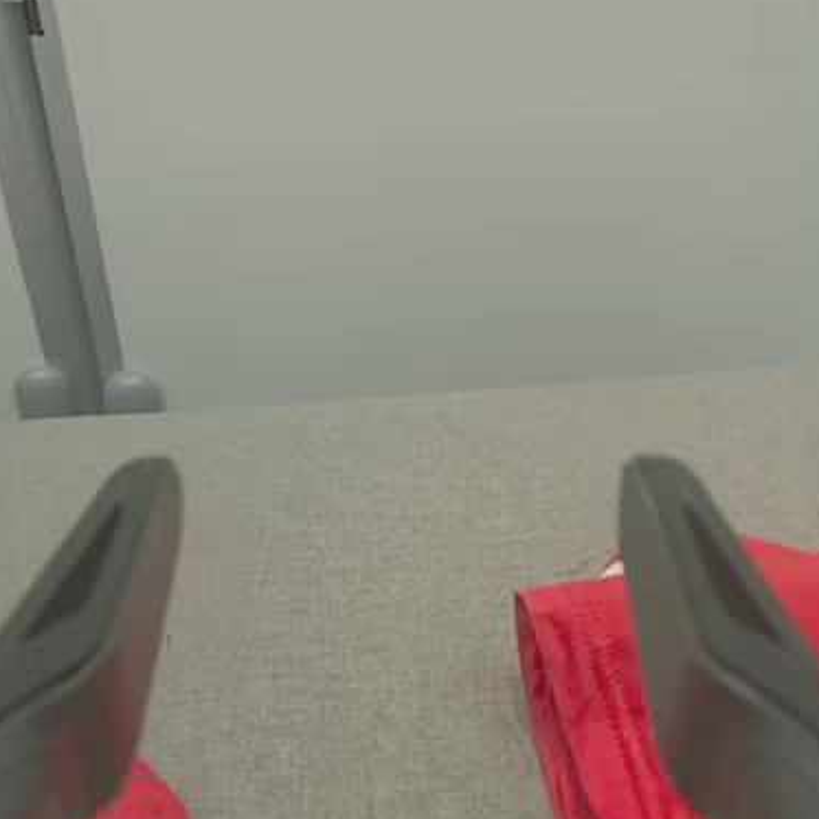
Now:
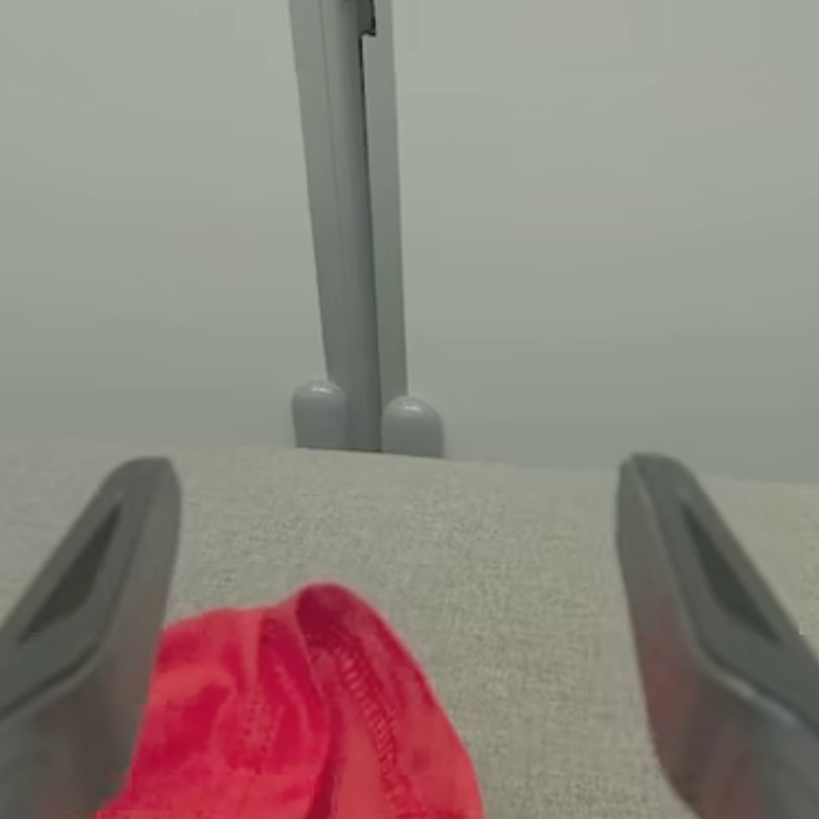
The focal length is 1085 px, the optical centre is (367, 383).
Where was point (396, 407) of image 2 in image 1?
[115, 381]
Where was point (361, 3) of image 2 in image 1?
[24, 6]
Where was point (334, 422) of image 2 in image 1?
[58, 402]
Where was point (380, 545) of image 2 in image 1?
[81, 485]
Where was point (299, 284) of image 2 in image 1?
[5, 275]
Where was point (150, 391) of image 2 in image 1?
out of view
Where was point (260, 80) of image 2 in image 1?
out of view
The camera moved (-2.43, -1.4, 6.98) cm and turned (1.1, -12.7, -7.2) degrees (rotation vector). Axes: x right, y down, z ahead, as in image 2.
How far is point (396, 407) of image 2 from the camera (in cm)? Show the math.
Same point in image 1: (115, 381)
Lens distortion: small
With the camera's turn undone = (115, 381) rotated by (-1.1, 12.7, 7.2) degrees = (360, 386)
Parallax in x = 360 − 396 = -36 px
Pixels from centre = 360 − 367 = -7 px
Depth = (focal length × move right − pixels from centre × move ahead) / parallax = (1085 × (-2.43) − (-7) × 6.98) / (-36) = (-2636.55 − (-48.86)) / (-36) = -2587.69 / (-36) = 71.9 cm
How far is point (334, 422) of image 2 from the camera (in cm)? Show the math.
Same point in image 1: (58, 402)
Lens distortion: small
With the camera's turn undone = (58, 402) rotated by (-1.1, 12.7, 7.2) degrees = (305, 399)
Parallax in x = 305 − 334 = -29 px
Pixels from centre = 305 − 367 = -62 px
Depth = (focal length × move right − pixels from centre × move ahead) / parallax = (1085 × (-2.43) − (-62) × 6.98) / (-29) = (-2636.55 − (-432.76)) / (-29) = -2203.79 / (-29) = 76.0 cm
